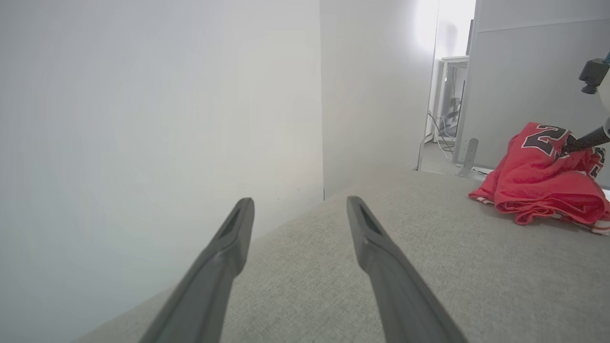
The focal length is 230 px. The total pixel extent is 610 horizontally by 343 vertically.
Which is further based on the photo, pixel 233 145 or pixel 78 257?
pixel 233 145

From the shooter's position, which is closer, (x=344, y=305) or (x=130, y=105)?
(x=344, y=305)

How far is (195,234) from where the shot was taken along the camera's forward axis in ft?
1.32

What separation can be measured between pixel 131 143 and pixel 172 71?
0.12 metres

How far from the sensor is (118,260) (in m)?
0.32

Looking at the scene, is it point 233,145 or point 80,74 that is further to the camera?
point 233,145

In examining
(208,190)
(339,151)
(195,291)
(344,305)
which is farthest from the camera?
(339,151)

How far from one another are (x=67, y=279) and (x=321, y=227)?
0.34 metres

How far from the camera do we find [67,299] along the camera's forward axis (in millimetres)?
286

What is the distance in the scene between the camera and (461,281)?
21.0cm

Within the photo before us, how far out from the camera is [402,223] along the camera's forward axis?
1.016ft

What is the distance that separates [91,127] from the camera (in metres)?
0.28

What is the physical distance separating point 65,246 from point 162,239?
0.12m

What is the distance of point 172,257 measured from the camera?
0.38m

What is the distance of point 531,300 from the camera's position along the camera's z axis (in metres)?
0.19

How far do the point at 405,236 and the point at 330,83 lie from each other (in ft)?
1.42

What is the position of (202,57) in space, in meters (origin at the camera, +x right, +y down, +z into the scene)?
(-0.160, -0.165, 0.362)

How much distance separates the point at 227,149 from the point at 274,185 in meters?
0.14

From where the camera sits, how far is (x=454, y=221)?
0.30 m

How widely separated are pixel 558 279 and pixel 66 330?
0.57 meters

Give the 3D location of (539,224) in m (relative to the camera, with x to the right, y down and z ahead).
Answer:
(0.295, 0.078, 0.281)

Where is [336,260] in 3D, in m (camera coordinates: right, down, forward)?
(0.034, 0.105, 0.252)

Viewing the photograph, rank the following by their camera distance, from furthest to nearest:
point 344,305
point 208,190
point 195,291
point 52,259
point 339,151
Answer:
1. point 339,151
2. point 208,190
3. point 52,259
4. point 344,305
5. point 195,291
